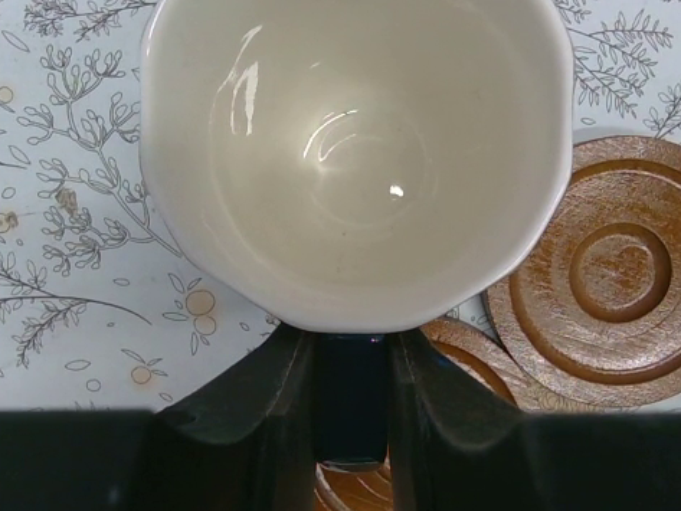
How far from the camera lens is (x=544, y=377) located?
22.7 cm

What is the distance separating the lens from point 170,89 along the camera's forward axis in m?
0.110

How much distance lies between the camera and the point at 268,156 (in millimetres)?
126

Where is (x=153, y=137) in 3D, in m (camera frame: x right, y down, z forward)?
(-0.036, -0.023, 0.108)

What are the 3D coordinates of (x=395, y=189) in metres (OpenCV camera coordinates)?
(0.013, -0.015, 0.129)

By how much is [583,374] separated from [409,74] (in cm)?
16.1

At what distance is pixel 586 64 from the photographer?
0.733 feet

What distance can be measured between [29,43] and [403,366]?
227 millimetres

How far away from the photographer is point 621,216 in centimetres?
22.0

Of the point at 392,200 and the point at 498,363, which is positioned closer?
the point at 392,200

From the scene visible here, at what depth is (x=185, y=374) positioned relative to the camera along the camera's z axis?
0.249m

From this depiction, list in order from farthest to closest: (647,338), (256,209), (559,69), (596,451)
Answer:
(647,338), (256,209), (559,69), (596,451)

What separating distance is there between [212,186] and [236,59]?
27 mm

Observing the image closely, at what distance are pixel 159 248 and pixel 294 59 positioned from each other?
14.5cm

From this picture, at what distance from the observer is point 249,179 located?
123mm

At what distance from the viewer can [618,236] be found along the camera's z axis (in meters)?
0.222

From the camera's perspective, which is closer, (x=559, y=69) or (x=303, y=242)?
(x=559, y=69)

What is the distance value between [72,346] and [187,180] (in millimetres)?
174

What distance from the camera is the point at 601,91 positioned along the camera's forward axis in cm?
22.4

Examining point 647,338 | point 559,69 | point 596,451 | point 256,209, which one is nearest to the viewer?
point 596,451

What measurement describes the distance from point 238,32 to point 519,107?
0.191 ft

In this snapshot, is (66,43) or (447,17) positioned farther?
(66,43)

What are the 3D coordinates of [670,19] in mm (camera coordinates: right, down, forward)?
(133, -95, 219)
